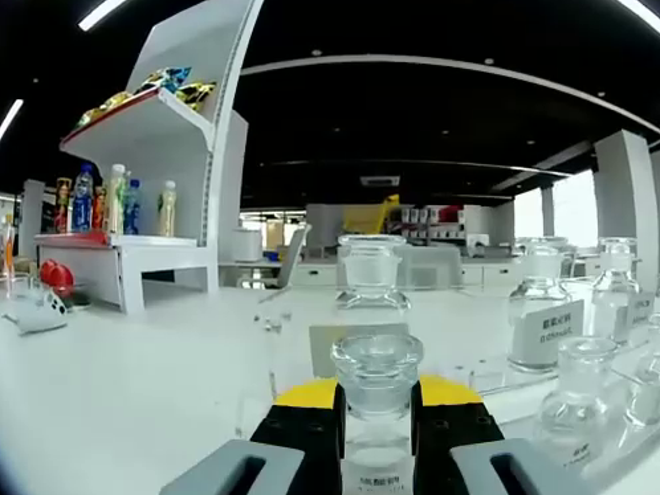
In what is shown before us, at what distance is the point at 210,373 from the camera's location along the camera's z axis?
0.932 feet

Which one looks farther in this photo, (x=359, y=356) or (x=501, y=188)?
(x=501, y=188)

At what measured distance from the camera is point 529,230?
4.160 metres

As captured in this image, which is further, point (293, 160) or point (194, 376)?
point (293, 160)

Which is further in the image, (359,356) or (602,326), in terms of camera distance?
(602,326)

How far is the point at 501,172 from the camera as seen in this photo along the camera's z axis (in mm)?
4327

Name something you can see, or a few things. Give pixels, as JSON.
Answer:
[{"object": "clear acrylic rack", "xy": [606, 416]}, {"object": "clear glass stoppered reagent bottle", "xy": [377, 416]}]

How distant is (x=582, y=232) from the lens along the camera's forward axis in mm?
3303

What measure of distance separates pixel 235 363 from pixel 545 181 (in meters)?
5.722

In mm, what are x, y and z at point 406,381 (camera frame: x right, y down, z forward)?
(26, 49, 91)

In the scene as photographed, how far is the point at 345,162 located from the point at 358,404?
196.53 inches

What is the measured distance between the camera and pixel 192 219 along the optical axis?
80.4 centimetres

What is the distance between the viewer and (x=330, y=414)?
79mm

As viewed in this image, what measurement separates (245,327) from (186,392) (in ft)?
0.836

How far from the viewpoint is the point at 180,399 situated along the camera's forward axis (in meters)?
0.218

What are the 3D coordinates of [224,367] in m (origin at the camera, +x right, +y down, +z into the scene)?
(-0.136, 0.147, 0.310)

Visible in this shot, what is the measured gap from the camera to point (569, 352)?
0.316 feet

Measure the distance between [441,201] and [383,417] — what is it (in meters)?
5.646
